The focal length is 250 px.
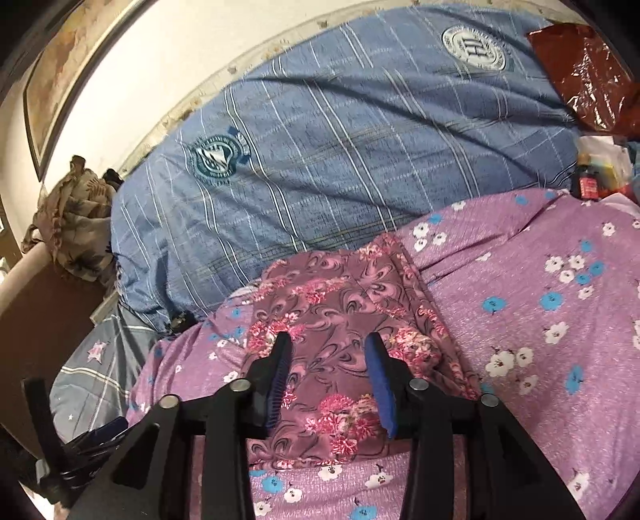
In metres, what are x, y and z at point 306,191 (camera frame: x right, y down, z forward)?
(-0.030, -0.134, 0.382)

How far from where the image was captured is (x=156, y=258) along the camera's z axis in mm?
501

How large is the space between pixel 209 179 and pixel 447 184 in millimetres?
422

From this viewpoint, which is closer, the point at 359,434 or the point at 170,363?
the point at 359,434

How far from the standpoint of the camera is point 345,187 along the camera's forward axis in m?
0.358

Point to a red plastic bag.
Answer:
(584, 76)

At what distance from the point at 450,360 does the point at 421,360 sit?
0.028m

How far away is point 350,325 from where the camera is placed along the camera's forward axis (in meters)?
0.223

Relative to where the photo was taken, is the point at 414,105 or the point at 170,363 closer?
the point at 414,105

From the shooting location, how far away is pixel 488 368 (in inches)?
6.32

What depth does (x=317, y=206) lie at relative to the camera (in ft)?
1.271

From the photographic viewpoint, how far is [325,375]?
0.193m

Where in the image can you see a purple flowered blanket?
(540, 320)

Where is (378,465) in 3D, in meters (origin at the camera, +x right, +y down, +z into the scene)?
(0.041, 0.144, 0.141)

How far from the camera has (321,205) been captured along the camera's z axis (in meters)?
0.385

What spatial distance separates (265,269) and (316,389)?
289mm

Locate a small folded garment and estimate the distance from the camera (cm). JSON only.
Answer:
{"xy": [344, 304], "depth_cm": 25.3}

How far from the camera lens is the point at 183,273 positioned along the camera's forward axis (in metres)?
0.488

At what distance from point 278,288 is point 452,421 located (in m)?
0.287

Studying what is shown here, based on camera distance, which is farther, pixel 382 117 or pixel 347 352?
pixel 382 117
